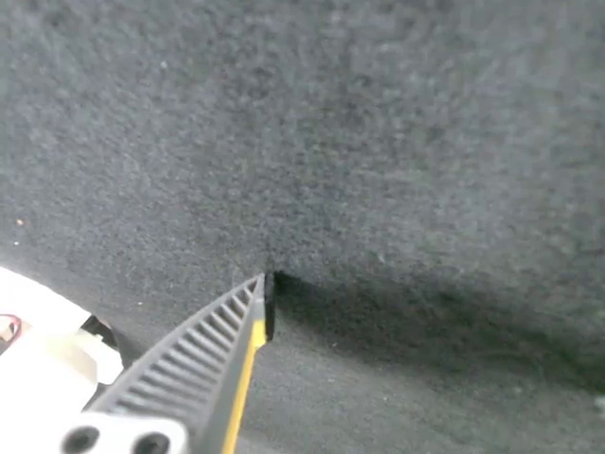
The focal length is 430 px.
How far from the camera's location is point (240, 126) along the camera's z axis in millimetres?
101

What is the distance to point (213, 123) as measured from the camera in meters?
0.105
